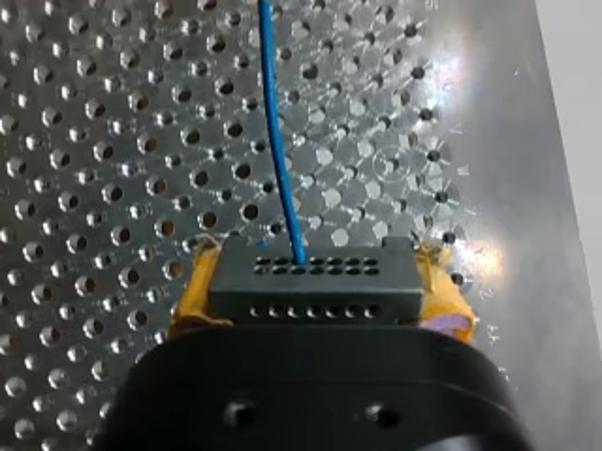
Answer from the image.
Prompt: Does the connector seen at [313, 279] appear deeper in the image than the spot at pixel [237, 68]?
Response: No.

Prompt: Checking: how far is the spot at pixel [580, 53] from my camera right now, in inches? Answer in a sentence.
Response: The spot at pixel [580, 53] lies at roughly 11.2 in from the camera.

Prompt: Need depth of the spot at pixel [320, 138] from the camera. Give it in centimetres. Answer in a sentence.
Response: The spot at pixel [320, 138] sits 27.5 cm from the camera.

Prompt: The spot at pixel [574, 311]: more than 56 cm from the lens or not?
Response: No.

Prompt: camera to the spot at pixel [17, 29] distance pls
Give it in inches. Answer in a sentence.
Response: The camera sees the spot at pixel [17, 29] at a depth of 11.0 in.

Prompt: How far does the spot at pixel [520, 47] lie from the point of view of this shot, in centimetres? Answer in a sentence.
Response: Looking through the camera, the spot at pixel [520, 47] is about 27.9 cm away.

